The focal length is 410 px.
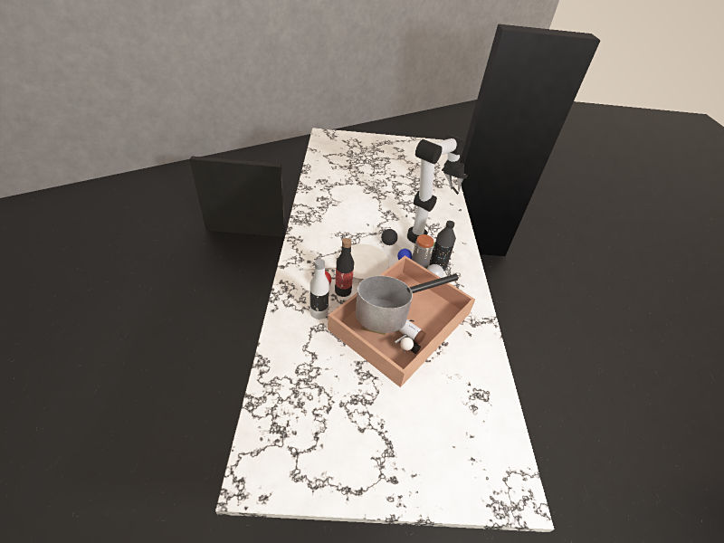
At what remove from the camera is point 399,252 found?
1.561m

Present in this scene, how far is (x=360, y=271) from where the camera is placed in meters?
1.531

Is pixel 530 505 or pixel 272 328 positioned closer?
pixel 530 505

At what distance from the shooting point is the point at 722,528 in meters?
1.797

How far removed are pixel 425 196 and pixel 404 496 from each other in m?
0.989

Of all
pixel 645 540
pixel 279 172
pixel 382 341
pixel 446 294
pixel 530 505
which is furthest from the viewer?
pixel 279 172

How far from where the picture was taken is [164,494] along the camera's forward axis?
1709 mm

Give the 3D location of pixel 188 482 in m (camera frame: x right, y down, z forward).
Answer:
(-0.740, 0.903, 1.748)

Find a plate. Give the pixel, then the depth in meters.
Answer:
[368, 261], 1.574 meters

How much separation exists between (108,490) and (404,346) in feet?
4.737

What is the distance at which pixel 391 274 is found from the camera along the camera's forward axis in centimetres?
147.4

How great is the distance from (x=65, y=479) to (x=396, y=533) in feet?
4.602

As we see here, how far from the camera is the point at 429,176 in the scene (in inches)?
56.73

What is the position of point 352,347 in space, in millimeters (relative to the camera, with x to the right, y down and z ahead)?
(-30, 235, 1273)

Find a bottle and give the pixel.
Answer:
(443, 246)

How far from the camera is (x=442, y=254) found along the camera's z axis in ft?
4.947

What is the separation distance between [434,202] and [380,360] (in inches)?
26.94

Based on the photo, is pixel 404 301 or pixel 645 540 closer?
pixel 404 301

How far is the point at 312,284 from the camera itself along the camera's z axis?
126.0 centimetres
